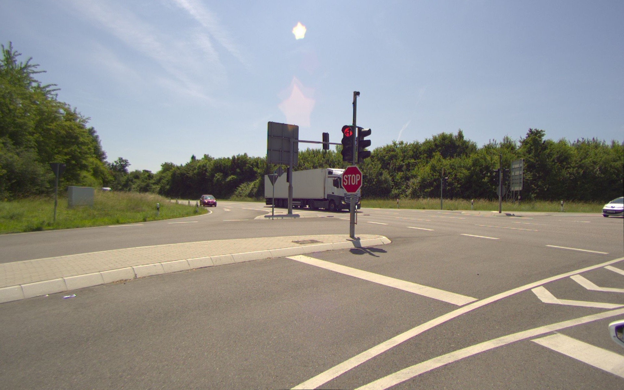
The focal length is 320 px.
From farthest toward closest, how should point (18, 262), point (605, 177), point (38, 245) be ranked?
1. point (605, 177)
2. point (38, 245)
3. point (18, 262)

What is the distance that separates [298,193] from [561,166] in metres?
40.0

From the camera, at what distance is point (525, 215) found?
21.1 m

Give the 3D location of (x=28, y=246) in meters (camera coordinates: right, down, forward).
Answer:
(-7.83, 1.28, 8.76)

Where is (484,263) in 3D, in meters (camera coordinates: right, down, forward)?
(3.83, 1.42, 7.18)

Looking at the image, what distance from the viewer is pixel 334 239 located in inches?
381

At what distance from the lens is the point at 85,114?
37.4 m

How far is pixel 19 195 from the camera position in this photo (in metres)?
18.6

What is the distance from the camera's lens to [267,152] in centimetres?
2385

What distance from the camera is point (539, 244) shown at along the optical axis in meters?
9.83

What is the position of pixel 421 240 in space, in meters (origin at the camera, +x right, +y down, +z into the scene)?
(3.47, 1.36, 10.40)

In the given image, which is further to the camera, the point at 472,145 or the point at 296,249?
the point at 472,145

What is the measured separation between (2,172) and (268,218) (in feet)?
46.4

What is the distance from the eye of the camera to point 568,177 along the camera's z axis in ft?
147

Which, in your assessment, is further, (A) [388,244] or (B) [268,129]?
(B) [268,129]

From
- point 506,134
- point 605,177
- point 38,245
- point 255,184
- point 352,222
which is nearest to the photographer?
point 38,245

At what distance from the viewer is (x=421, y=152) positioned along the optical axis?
5792 cm

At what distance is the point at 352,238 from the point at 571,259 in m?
5.48

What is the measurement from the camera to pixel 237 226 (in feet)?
45.9

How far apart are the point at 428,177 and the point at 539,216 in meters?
30.4

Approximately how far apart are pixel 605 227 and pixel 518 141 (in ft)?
152

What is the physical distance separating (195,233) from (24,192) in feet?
46.4

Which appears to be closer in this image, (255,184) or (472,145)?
(472,145)
